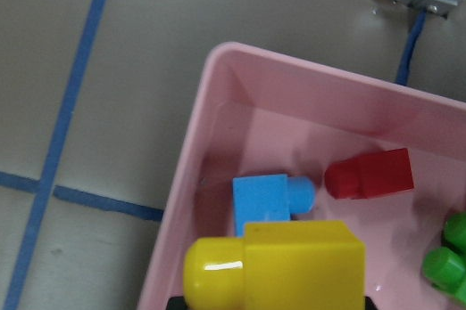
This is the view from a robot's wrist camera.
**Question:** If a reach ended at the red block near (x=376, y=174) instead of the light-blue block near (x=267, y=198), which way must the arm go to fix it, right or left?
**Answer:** left

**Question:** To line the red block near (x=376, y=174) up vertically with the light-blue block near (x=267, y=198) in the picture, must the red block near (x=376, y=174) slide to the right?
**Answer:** no

